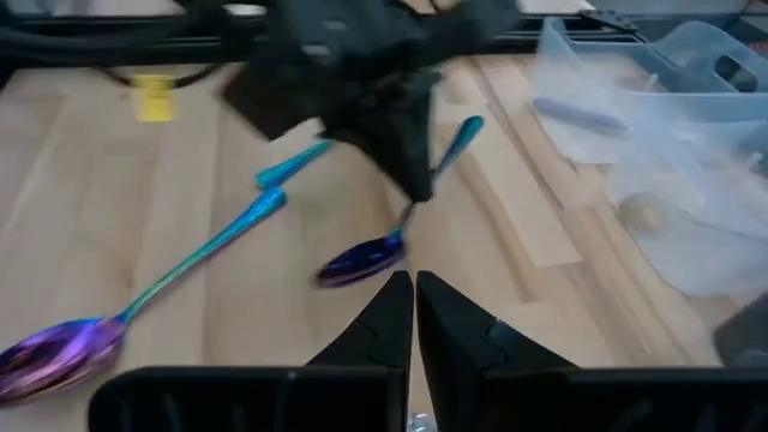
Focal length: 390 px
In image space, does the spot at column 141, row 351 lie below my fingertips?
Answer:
Yes.
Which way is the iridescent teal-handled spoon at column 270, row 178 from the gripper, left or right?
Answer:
Left.
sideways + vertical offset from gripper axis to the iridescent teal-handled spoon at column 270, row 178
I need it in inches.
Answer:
4.0 in to the left and 1.0 in down.
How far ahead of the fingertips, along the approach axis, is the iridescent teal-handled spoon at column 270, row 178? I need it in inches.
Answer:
Around 8.4 in.
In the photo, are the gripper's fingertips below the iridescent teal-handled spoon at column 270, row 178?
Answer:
Yes.
